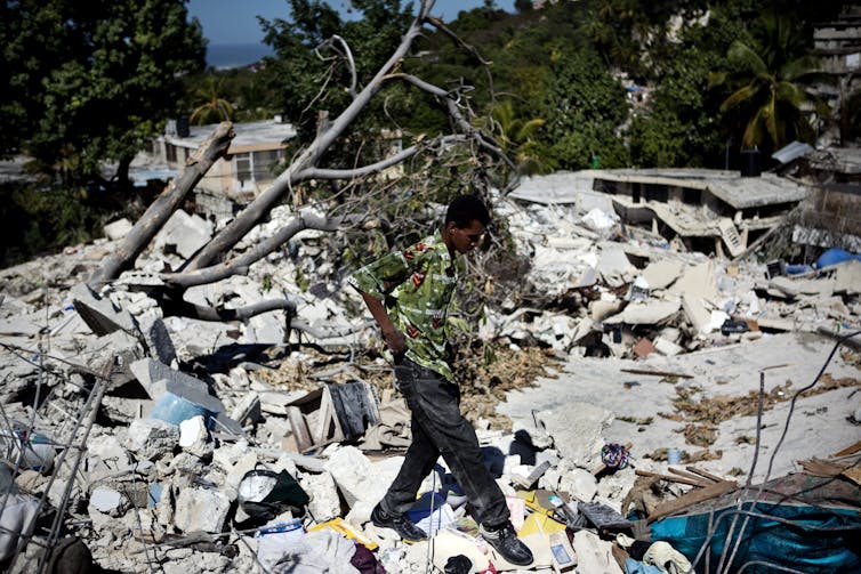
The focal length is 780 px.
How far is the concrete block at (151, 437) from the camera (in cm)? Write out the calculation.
Edges: (124, 440), (178, 439)
Physical span ≈ 30.2 cm
Apparent span = sqrt((178 - 124)^2 + (440 - 439)^2) = 54 px
Distance = focal length * physical span / apparent span = 780 * 30.2 / 54 = 436.2 cm
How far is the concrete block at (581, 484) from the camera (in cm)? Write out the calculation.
Edges: (559, 484), (597, 484)
Physical span ≈ 21.8 cm
Apparent span = 597 - 559 = 38 px
Distance = focal length * physical span / apparent span = 780 * 21.8 / 38 = 447.5 cm
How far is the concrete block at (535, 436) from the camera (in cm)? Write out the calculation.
Edges: (512, 428), (552, 442)
Physical span ≈ 27.9 cm
Apparent span = sqrt((552 - 512)^2 + (442 - 428)^2) = 42 px
Distance = focal length * physical span / apparent span = 780 * 27.9 / 42 = 518.1 cm
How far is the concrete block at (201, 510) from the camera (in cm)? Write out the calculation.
Edges: (174, 509), (228, 509)
Physical span ≈ 26.4 cm
Apparent span = 228 - 174 = 54 px
Distance = focal length * physical span / apparent span = 780 * 26.4 / 54 = 381.3 cm
